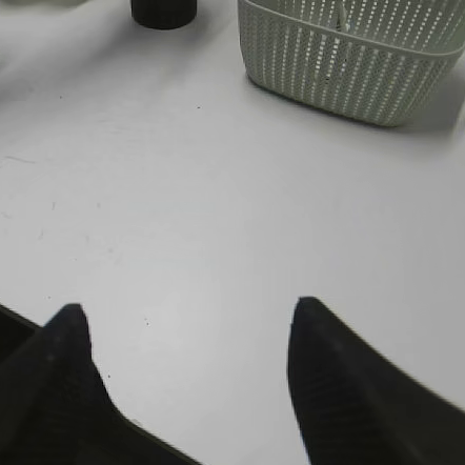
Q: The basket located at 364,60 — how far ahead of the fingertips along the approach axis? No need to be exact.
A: 35 cm
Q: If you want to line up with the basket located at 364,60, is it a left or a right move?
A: Right
